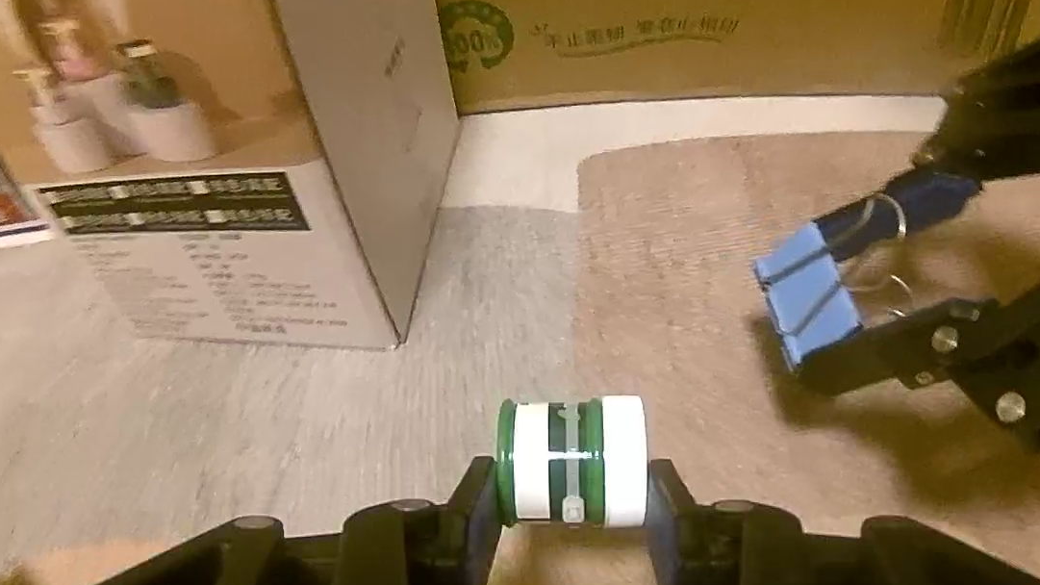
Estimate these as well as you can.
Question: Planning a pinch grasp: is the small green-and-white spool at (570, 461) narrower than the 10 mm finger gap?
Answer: No

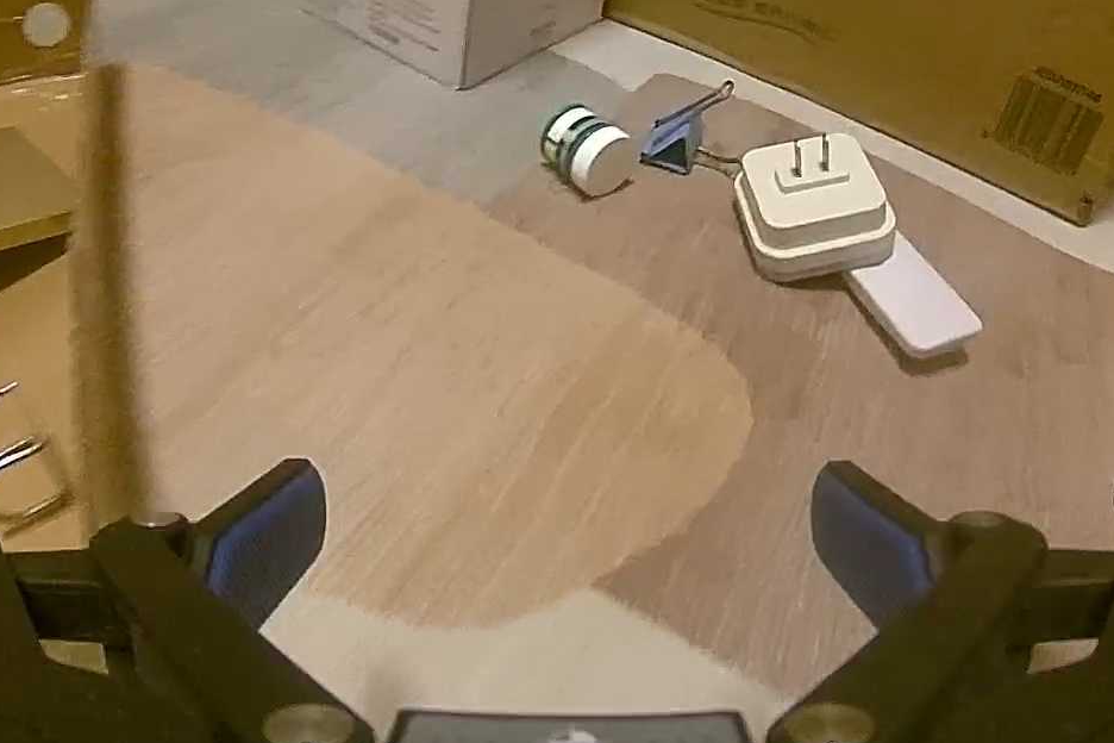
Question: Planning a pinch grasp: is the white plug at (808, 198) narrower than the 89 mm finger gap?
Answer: Yes

